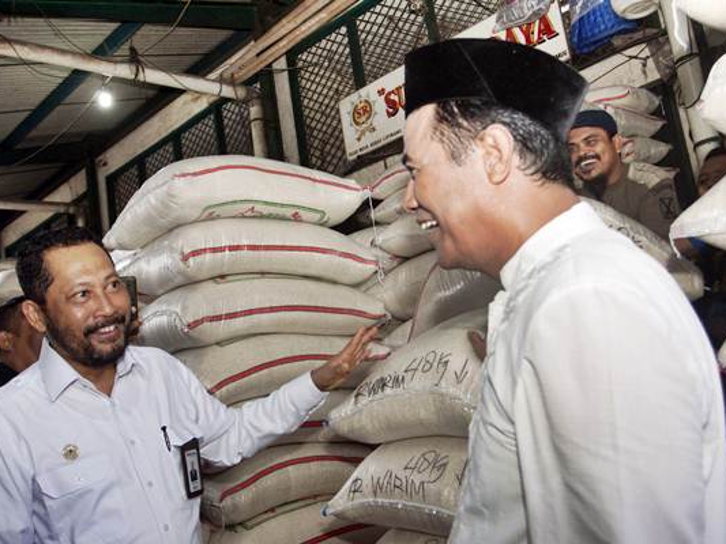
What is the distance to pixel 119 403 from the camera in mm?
1705

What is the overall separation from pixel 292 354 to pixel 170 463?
910 mm

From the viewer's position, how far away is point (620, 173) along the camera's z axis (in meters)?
2.34

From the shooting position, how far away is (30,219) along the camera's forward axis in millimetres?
8204

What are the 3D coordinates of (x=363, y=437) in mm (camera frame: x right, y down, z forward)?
(0, 522, 2061)

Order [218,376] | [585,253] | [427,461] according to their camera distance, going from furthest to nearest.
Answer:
[218,376], [427,461], [585,253]

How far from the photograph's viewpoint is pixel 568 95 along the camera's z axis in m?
0.94

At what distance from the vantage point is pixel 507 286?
895 mm

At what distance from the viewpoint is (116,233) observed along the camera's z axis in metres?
2.76

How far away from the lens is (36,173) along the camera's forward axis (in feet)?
23.5

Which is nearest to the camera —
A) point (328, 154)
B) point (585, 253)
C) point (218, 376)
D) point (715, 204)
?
point (585, 253)

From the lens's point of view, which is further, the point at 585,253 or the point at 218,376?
the point at 218,376

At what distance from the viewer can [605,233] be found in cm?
81

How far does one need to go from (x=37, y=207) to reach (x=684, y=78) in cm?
655

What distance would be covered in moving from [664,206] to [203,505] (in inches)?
75.9

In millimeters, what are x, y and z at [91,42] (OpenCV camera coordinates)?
(-1934, -1637, 4642)

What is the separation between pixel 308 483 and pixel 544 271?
1.84 meters

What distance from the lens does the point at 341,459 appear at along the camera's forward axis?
2.51 m

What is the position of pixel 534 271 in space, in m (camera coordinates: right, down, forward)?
(0.21, 0.00, 0.82)

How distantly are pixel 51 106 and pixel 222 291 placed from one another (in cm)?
391

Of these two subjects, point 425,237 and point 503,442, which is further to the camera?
point 425,237

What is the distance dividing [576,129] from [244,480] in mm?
1676

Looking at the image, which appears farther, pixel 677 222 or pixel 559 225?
pixel 677 222
